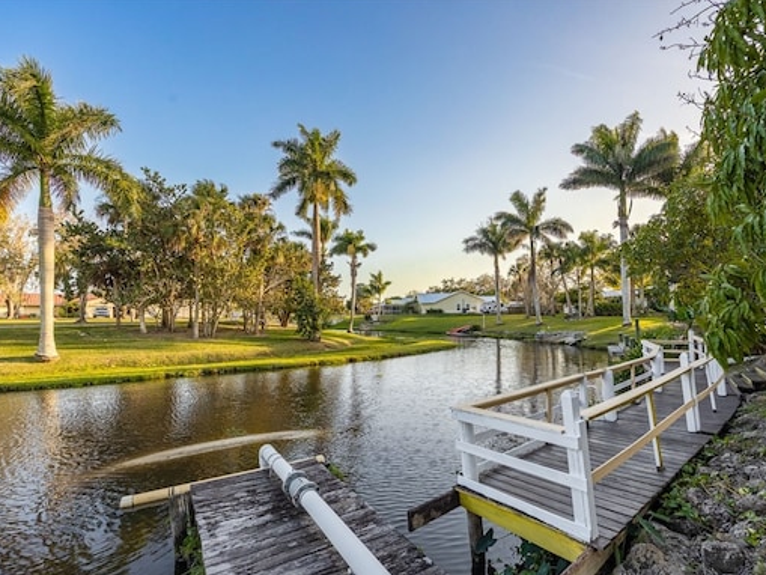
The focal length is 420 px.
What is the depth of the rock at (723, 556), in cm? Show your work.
Edges: (701, 556), (746, 556)
Real size ≈ 36.8 cm
Size in pixels = 746 - 701 = 45 px
Distance = focal length × real size / size in pixels = 420 × 36.8 / 45 = 343.5 cm
